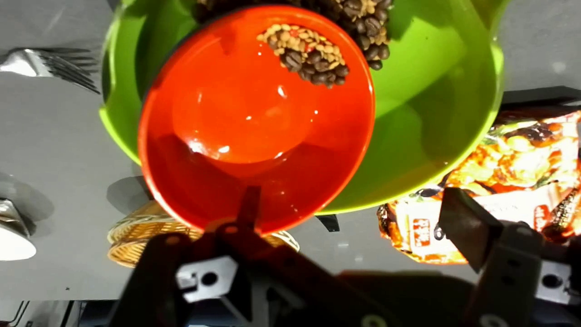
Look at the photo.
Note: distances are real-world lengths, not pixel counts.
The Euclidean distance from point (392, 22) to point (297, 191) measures 12 cm.
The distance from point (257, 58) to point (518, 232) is 16 cm.
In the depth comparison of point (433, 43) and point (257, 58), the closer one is point (433, 43).
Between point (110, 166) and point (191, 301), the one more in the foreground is point (191, 301).
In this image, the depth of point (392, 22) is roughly 20 cm.
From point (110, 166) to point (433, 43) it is 33 cm.
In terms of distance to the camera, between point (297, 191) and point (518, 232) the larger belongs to point (297, 191).
